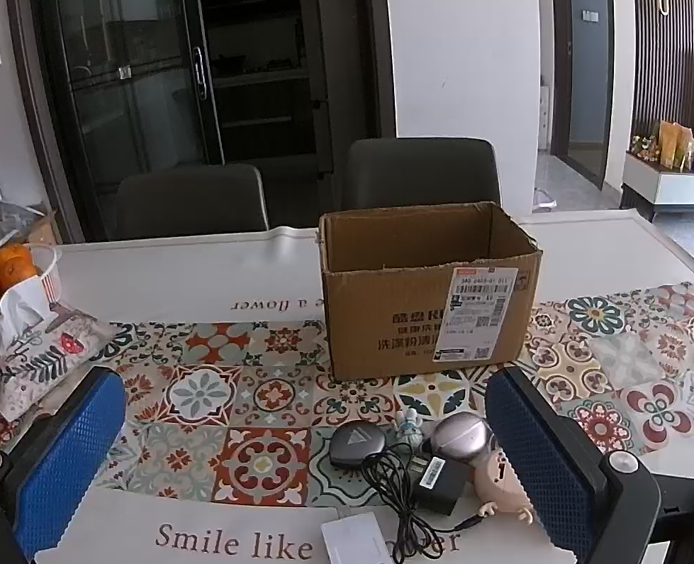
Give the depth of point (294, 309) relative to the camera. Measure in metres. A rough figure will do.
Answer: It's 0.66 m away.
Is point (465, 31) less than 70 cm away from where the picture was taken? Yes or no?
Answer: no
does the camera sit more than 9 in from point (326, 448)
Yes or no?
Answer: yes
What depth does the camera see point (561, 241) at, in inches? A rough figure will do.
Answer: I'd say 31 in.
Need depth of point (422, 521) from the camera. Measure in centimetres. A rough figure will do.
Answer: I'd say 35 cm.
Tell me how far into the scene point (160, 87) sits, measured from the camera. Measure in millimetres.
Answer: Maybe 1589 mm.
